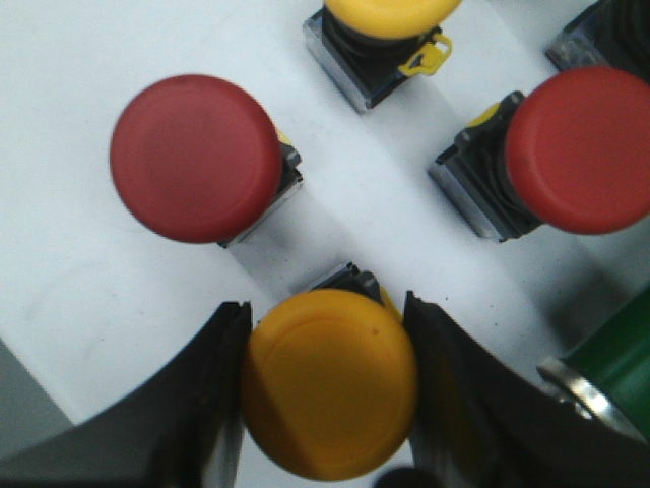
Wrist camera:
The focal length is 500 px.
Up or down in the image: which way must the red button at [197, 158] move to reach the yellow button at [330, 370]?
Down.

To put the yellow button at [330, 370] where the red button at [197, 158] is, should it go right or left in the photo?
Left.

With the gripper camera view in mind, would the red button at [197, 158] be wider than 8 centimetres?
No.

